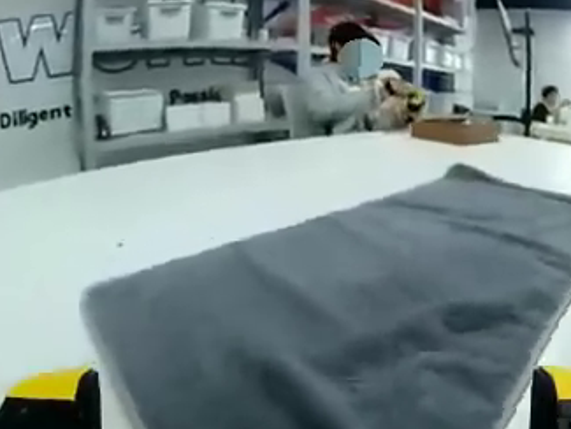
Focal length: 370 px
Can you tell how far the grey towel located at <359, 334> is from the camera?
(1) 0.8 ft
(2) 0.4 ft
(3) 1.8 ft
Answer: 1
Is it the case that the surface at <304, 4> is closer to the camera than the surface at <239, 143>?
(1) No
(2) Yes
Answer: 2
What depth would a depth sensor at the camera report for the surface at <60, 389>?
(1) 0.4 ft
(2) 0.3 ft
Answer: 2
